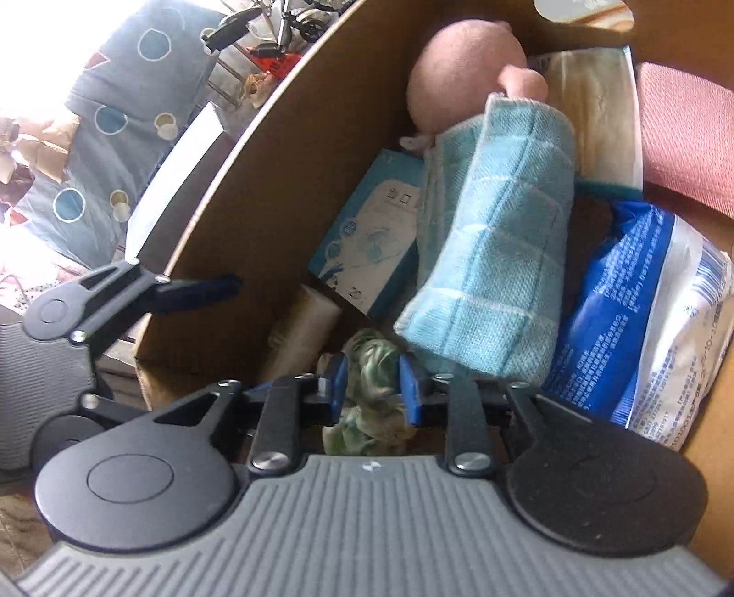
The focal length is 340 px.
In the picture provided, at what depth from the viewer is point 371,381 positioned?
0.417 ft

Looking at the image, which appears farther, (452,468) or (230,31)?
(230,31)

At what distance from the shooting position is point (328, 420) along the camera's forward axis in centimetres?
9.1

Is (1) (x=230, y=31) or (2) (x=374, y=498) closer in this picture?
(2) (x=374, y=498)

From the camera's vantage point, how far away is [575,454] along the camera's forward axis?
5.3 centimetres

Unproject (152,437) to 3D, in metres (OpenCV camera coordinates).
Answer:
(-0.046, 0.032, 0.056)

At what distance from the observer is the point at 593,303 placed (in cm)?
12.4

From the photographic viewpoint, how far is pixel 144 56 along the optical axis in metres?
1.33

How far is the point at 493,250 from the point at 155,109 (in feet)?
7.18

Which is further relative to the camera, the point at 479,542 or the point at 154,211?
the point at 154,211

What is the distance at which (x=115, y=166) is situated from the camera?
1.52m

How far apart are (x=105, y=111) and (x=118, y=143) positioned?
224 millimetres

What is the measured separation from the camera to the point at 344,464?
2.23 inches

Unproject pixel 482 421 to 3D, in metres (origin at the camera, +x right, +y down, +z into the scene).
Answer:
(0.025, 0.032, 0.072)

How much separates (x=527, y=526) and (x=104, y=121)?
7.326ft

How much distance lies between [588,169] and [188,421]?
0.628 ft

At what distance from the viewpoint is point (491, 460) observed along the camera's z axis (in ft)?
0.19

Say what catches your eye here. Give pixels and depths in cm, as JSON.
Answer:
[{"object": "towel", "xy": [496, 257], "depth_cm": 12.2}, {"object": "floral cloth", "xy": [374, 368], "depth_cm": 12.8}, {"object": "patterned blue cushion", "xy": [115, 124], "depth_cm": 140.5}]
